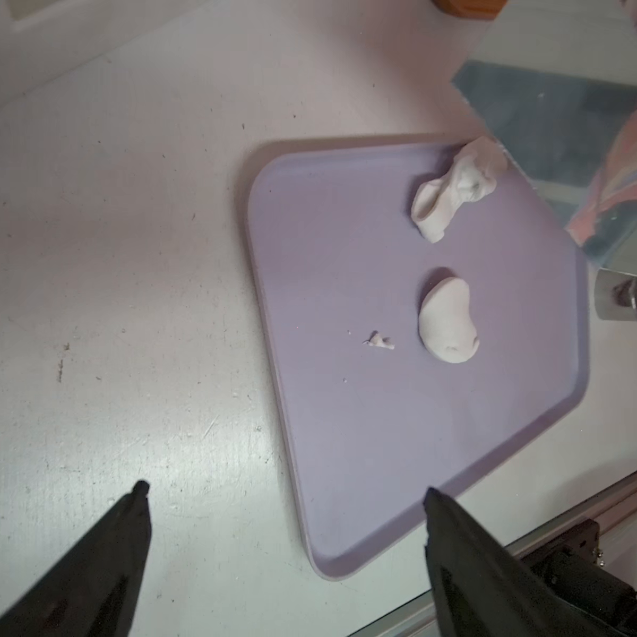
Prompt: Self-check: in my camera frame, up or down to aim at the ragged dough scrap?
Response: up

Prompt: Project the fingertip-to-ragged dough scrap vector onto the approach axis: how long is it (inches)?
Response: 8.4

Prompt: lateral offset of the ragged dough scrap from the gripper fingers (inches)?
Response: 5.0 right

